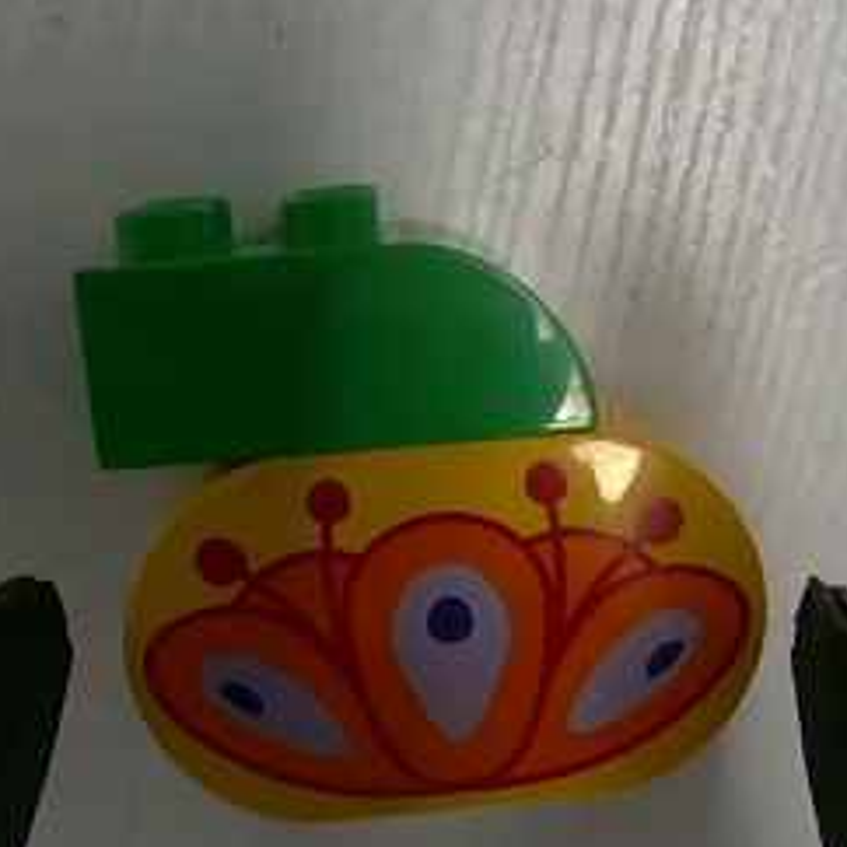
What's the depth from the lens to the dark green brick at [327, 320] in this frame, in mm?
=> approx. 128 millimetres
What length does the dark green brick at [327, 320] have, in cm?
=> approx. 4.3 centimetres
